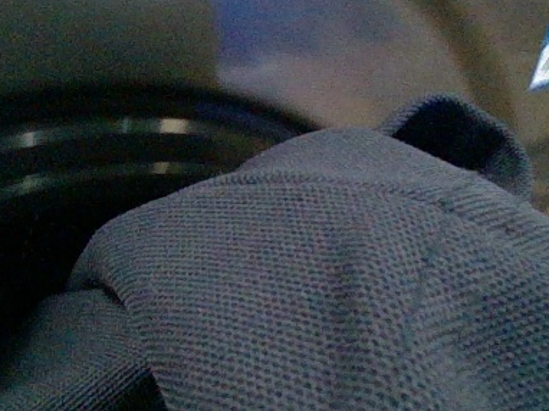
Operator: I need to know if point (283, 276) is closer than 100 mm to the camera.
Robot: yes
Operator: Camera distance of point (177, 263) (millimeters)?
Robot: 71 mm
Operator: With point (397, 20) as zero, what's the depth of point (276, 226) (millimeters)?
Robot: -136 mm
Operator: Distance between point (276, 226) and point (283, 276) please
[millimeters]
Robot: 8 mm
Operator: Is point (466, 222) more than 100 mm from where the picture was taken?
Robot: no
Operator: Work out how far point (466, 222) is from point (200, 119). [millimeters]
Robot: 141 mm
